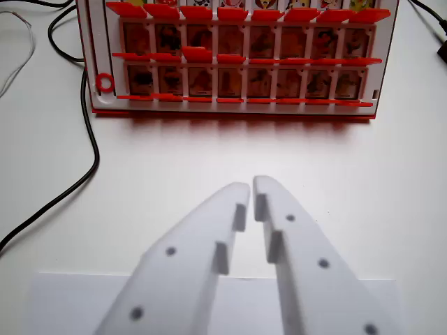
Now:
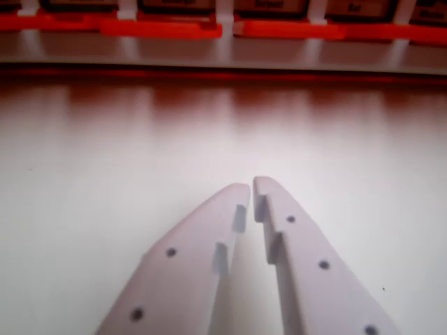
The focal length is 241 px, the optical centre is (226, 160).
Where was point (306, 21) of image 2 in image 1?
[269, 98]
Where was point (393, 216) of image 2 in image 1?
[307, 162]
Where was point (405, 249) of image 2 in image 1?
[311, 173]
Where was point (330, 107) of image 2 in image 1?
[283, 127]
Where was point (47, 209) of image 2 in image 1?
[183, 156]
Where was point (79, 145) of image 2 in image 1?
[193, 137]
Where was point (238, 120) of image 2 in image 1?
[248, 130]
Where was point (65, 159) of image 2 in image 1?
[189, 141]
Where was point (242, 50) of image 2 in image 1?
[249, 107]
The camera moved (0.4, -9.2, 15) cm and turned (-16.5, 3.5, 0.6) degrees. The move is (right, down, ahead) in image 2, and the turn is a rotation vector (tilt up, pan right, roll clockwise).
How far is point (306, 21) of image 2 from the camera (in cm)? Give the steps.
Match in image 1: (269, 98)
Lens distortion: small
Corrected for the turn = (269, 98) rotated by (16.5, -3.5, -0.6) degrees = (257, 16)
Disparity in x = 257 - 306 = -49 px
Pixels from centre = 257 - 226 = 31 px
Depth = (focal length * move right - pixels from centre * move ahead) / disparity = (241 * 0.4 - 31 * 15) / (-49) = (96.4 - 465) / (-49) = -368.6 / (-49) = 7.5 cm
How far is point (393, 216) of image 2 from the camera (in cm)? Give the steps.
Match in image 1: (307, 162)
Lens distortion: small
Corrected for the turn = (307, 162) rotated by (16.5, -3.5, -0.6) degrees = (293, 91)
Disparity in y = 91 - 216 = -125 px
Pixels from centre = 91 - 160 = -69 px
Depth = (focal length * move down - pixels from centre * move ahead) / disparity = (241 * (-9.2) - (-69) * 15) / (-125) = (-2217.2 - (-1035)) / (-125) = -1182.2 / (-125) = 9.5 cm
